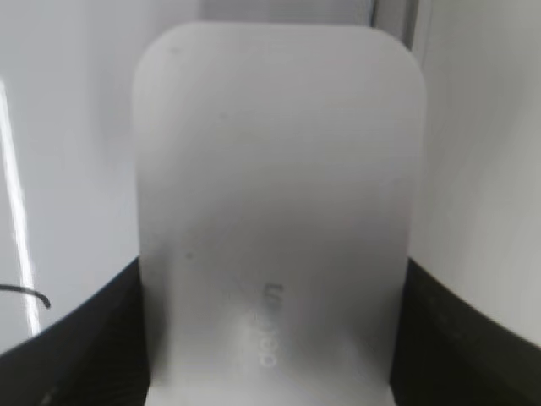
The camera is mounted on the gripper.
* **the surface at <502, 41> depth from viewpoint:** 15 centimeters
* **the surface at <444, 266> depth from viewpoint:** 18 centimeters
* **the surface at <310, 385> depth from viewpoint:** 10 centimeters
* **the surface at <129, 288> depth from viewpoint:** 9 centimeters
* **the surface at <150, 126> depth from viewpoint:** 8 centimeters
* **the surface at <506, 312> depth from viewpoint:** 19 centimeters
